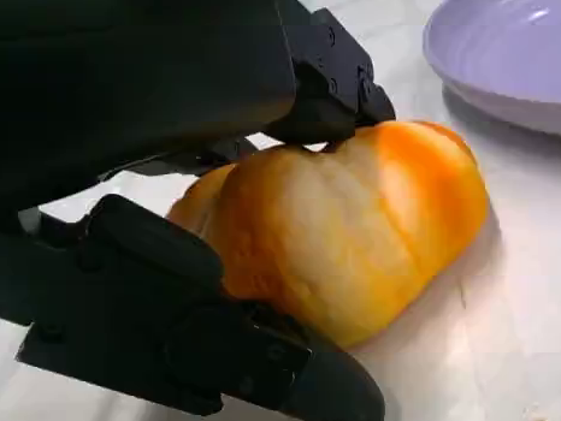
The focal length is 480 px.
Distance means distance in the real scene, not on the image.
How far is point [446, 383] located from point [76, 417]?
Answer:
Just about 0.122 m.
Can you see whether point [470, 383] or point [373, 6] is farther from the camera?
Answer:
That would be point [373, 6].
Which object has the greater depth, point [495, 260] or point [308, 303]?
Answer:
Point [495, 260] is more distant.
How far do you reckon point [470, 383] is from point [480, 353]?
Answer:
About 0.010 m, straight-line.
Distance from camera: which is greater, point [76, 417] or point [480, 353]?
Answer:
point [76, 417]
